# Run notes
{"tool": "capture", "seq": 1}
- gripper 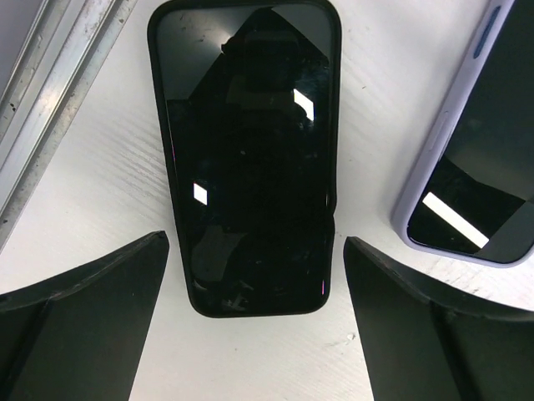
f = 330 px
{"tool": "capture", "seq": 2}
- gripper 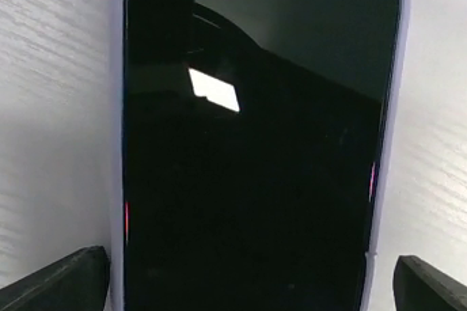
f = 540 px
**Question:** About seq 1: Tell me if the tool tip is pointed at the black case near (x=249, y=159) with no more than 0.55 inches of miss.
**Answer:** no

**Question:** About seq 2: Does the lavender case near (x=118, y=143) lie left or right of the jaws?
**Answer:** In the photo, the lavender case near (x=118, y=143) is found to the left of the gripper.

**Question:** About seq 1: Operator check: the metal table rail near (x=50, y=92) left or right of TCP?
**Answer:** Horizontally, the metal table rail near (x=50, y=92) is offset from the gripper to the left.

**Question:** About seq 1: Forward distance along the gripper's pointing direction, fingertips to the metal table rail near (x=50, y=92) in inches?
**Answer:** Depth-wise, along the approach, the metal table rail near (x=50, y=92) lies in front of the fingers by 1.9 inches.

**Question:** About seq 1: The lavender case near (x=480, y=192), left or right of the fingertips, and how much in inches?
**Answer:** The left-right offset of the lavender case near (x=480, y=192) with respect to the end effector is 4.1 inches to the right.

